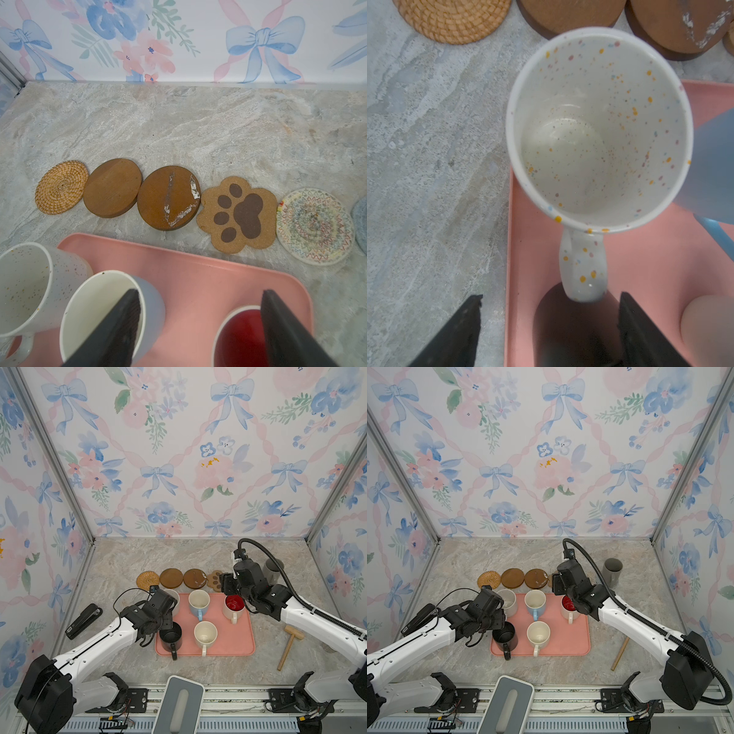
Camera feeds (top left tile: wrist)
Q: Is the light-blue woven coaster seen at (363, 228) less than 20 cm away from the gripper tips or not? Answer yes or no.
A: No.
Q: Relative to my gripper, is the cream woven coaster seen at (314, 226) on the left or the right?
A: Right.
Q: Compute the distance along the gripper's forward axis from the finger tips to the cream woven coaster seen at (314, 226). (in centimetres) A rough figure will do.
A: 18 cm.
